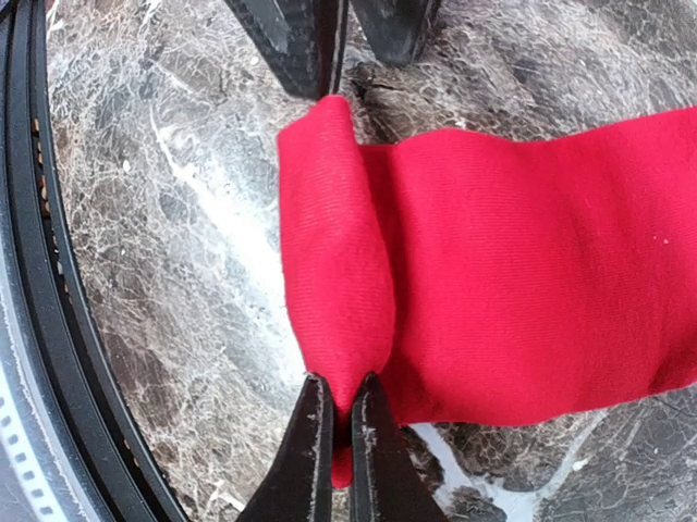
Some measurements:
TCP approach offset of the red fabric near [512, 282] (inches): 0.8
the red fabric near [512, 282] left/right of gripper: right
